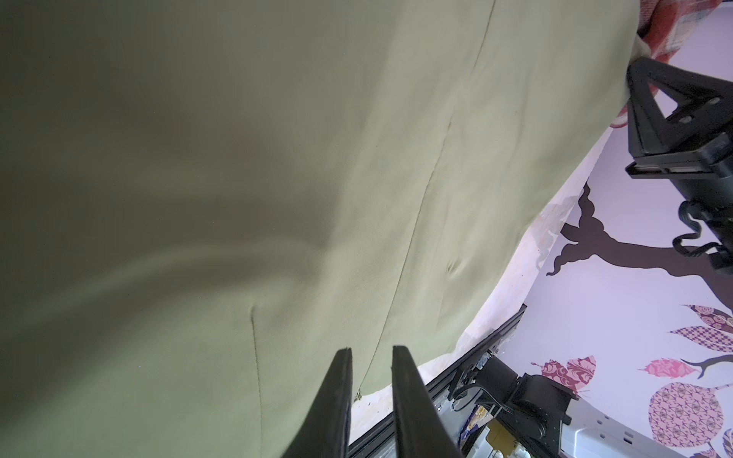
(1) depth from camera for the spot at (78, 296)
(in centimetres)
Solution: It's roughly 7.1 cm from the lens.
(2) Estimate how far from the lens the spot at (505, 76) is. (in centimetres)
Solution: Depth: 15.4 cm.
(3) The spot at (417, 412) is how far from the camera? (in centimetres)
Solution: Its depth is about 6.4 cm.
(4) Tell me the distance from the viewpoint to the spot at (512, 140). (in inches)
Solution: Maybe 7.8 in.
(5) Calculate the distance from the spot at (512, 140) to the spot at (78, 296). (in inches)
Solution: Looks like 9.5 in.
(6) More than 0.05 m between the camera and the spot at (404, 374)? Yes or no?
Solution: Yes
